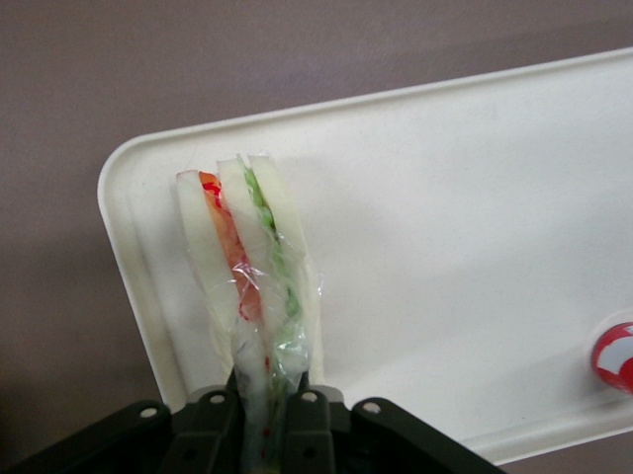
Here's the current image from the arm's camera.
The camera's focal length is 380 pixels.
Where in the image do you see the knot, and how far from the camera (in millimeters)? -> no knot in view
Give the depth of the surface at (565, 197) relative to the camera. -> around 247 millimeters
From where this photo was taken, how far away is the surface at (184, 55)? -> around 206 millimeters
